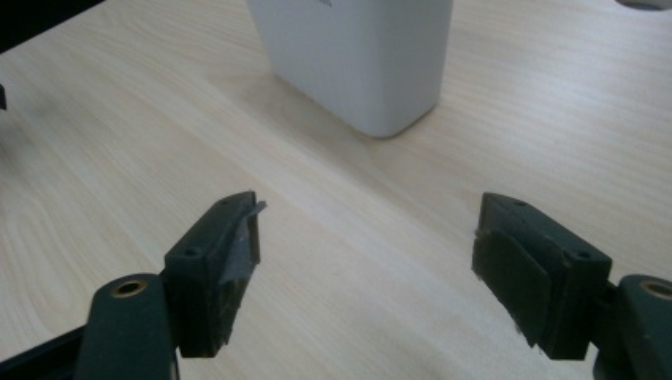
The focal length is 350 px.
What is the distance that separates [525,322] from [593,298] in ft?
0.052

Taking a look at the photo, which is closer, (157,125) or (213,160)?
(213,160)

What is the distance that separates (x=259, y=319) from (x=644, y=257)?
192 millimetres

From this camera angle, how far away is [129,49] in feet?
1.199

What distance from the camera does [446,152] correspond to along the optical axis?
0.222 meters

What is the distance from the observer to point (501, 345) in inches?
6.04

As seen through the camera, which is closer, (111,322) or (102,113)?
(111,322)

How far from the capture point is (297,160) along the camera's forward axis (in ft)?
0.779

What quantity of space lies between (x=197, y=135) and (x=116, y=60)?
6.81 inches

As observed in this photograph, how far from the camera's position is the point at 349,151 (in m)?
0.235

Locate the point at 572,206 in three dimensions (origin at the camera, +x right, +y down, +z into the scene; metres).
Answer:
(0.130, 0.009, 0.187)

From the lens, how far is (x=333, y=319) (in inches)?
6.76

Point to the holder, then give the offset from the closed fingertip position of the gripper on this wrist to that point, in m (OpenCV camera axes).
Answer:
(357, 59), offset (0.003, -0.079, 0.080)

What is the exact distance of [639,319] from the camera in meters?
0.055

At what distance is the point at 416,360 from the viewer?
0.155 metres

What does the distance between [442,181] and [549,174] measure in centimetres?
6.1

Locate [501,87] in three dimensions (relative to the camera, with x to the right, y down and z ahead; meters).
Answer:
(0.120, -0.074, 0.248)
